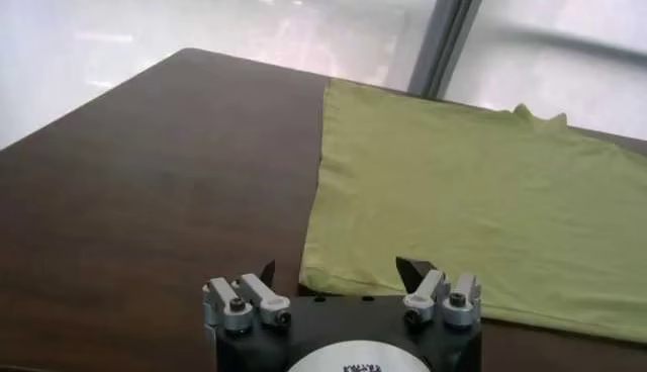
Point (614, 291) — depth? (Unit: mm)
Roughly 299 mm
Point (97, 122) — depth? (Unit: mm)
Roughly 364 mm
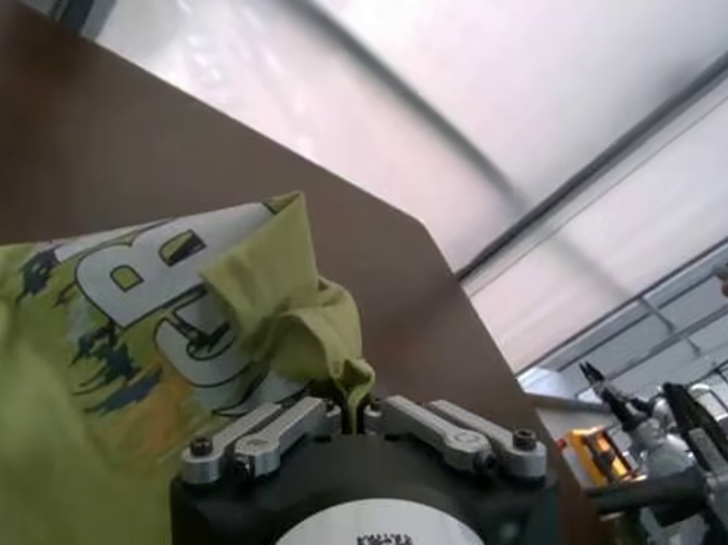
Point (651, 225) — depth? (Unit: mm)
Roughly 1695 mm
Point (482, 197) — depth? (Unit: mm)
Roughly 1250 mm
